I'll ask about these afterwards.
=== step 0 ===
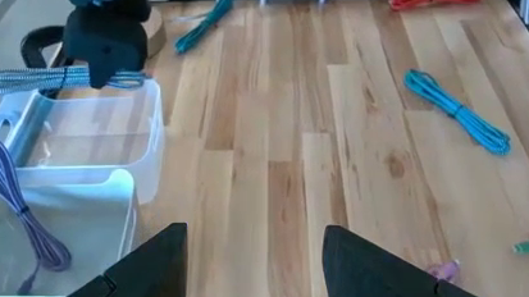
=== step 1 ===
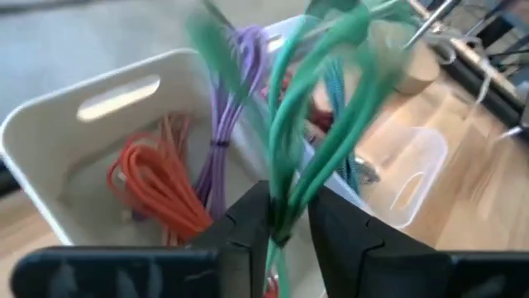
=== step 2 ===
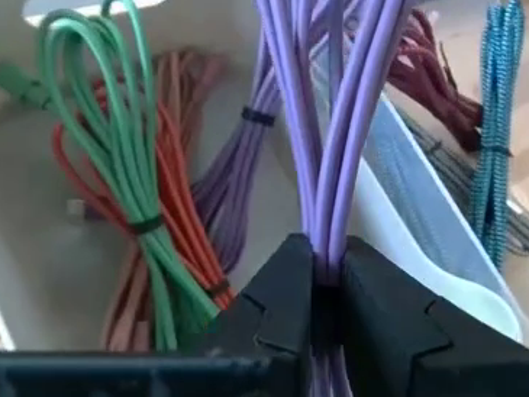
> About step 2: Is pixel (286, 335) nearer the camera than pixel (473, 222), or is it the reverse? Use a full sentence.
Between pixel (286, 335) and pixel (473, 222), the lens is nearest to pixel (286, 335).
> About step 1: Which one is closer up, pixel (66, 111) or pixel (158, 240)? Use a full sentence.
Of pixel (66, 111) and pixel (158, 240), the lower depth value goes to pixel (66, 111).
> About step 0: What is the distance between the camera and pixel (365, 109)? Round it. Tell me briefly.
From the lens, pixel (365, 109) is about 60 centimetres away.
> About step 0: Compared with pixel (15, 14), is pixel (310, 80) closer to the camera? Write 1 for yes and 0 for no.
1
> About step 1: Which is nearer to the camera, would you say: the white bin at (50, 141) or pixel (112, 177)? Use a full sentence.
Comparing the white bin at (50, 141) and pixel (112, 177), the smaller distance from the camera belongs to the white bin at (50, 141).
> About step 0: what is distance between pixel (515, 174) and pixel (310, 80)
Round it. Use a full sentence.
A string stretched from pixel (515, 174) to pixel (310, 80) would measure 29 centimetres.
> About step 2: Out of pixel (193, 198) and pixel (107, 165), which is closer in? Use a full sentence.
Weighing pixel (193, 198) against pixel (107, 165) for camera distance, the nearer is pixel (107, 165).
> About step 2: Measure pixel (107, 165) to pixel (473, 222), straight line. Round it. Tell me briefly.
The distance of pixel (107, 165) from pixel (473, 222) is about 18 centimetres.
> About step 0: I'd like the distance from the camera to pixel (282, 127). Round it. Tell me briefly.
The picture puts pixel (282, 127) at a depth of 57 centimetres.
